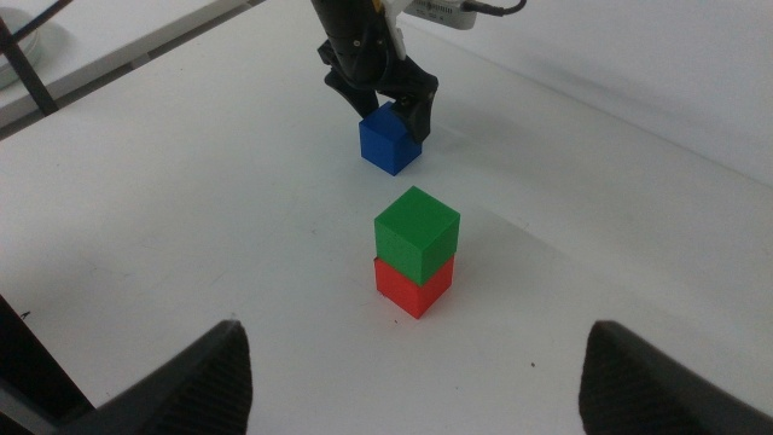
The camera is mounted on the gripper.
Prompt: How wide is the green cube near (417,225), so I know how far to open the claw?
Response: 6.9 centimetres

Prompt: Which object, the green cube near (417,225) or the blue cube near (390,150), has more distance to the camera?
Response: the blue cube

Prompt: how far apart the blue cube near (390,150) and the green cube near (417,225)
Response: 16.8 centimetres

